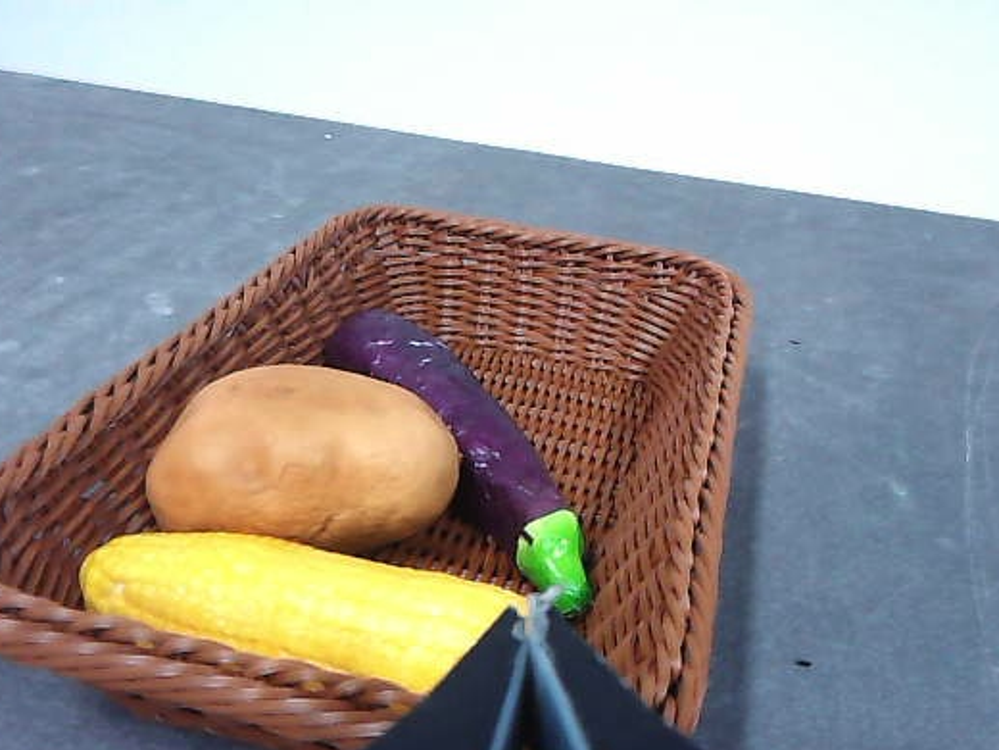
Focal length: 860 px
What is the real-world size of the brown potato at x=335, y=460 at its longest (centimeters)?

9cm.

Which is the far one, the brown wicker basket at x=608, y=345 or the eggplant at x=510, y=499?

The brown wicker basket.

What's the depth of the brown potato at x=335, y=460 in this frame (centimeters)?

25cm.

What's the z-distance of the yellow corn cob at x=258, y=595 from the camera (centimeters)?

22cm.

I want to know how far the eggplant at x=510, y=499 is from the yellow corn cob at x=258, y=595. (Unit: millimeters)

89mm.

